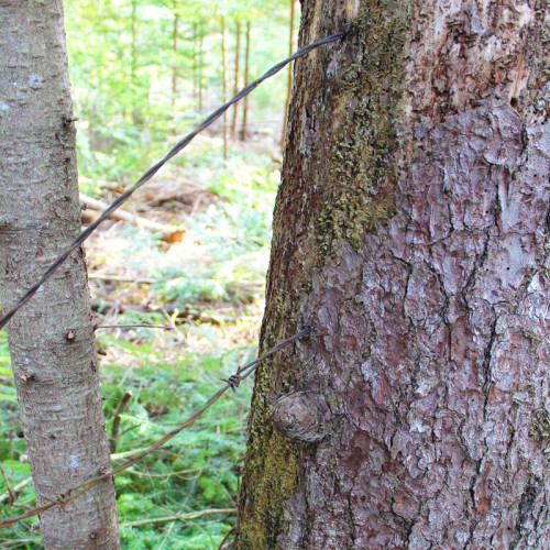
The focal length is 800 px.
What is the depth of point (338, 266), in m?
1.302
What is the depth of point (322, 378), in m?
1.331
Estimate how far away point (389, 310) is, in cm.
127.5
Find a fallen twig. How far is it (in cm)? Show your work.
Location: (179, 517)
Edges: (121, 525), (235, 509)
Apparent size = sqrt((235 - 121)^2 + (525 - 509)^2) = 115 px
Actual size: about 28.3 cm
Depth = focal length * actual size / apparent size = 800 * 28.3 / 115 = 196.9 cm
